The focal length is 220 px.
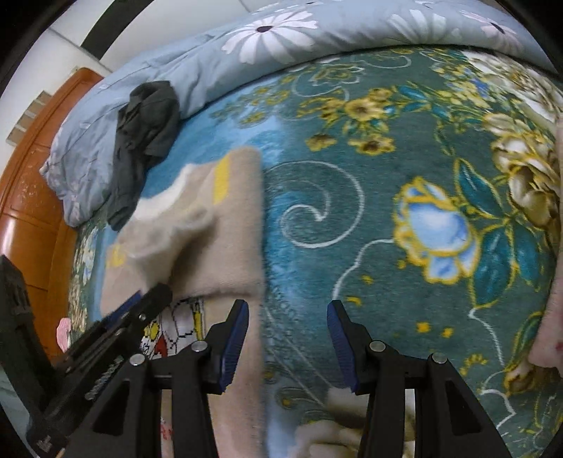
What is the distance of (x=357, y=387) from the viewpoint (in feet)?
0.203

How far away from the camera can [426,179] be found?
0.492 ft

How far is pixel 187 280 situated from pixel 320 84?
30.2cm

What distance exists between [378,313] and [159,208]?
11.89 inches

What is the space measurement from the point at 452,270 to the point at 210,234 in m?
0.201

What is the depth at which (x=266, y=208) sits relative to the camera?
0.705 ft

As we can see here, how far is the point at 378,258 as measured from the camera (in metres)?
0.154

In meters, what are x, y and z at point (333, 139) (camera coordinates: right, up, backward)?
(0.051, 0.112, -0.202)

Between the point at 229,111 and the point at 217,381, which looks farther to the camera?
the point at 229,111

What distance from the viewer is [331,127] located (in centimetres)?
20.8

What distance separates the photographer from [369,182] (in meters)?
0.174

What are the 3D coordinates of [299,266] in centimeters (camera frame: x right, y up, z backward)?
(1.2, -1.7, -18.2)

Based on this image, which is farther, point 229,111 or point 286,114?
point 229,111

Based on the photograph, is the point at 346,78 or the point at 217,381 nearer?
the point at 217,381

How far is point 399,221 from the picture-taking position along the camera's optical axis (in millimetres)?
154

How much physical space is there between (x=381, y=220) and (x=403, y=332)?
89 mm

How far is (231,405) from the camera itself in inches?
6.03

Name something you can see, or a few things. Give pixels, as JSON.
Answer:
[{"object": "orange headboard", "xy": [32, 197]}]
